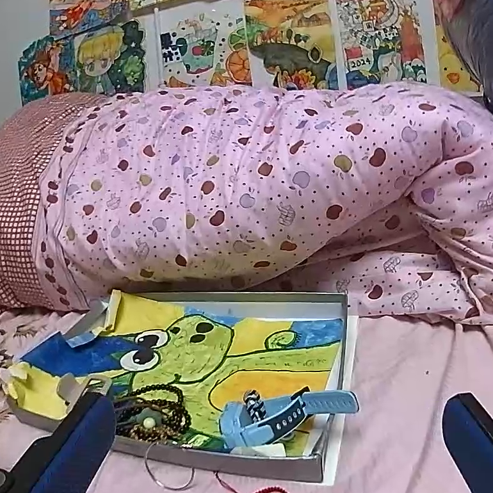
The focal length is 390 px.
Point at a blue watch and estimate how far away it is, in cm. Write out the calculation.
Position in the image: (255, 422)
Opposite edges: (219, 424), (356, 398)
Size in the image = √((356 - 219)² + (424 - 398)²) = 139 px
True size ≈ 10.6 cm
Depth = focal length · true size / size in the image = 390 · 10.6 / 139 = 29.7 cm
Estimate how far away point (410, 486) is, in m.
0.245
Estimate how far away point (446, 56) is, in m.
1.008
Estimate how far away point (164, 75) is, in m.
1.051
